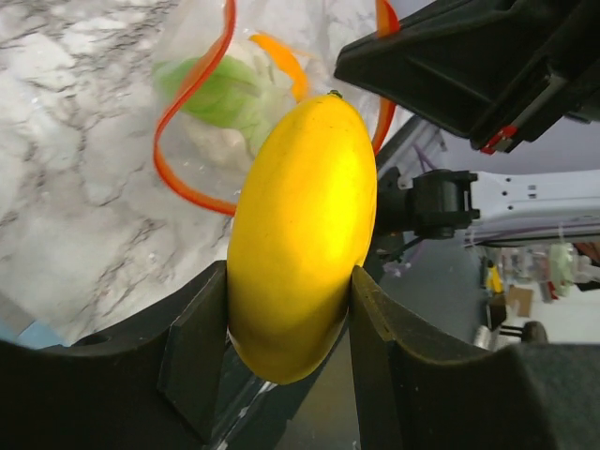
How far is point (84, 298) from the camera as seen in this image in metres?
0.276

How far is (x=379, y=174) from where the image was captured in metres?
0.591

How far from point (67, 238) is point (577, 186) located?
521mm

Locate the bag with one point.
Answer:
(202,142)

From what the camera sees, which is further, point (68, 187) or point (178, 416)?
point (68, 187)

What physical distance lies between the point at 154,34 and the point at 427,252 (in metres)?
0.554

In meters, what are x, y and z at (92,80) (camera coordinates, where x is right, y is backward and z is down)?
(-0.169, -0.292, -0.120)

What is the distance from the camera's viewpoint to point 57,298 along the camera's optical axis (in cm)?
26.3

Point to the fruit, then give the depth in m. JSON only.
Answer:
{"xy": [300, 217], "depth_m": 0.122}

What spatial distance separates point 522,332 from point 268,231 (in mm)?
2094

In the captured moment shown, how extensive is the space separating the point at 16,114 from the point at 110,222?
0.096 m

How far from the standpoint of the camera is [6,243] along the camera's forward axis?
0.245 m

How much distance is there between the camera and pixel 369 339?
8.9 centimetres

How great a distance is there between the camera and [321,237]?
122 mm

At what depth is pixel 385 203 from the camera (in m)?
0.531

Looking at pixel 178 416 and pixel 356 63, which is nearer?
pixel 178 416

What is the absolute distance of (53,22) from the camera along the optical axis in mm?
276

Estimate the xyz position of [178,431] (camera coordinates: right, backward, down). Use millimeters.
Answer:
(-28, -82, 46)

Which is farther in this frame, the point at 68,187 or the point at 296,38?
the point at 296,38
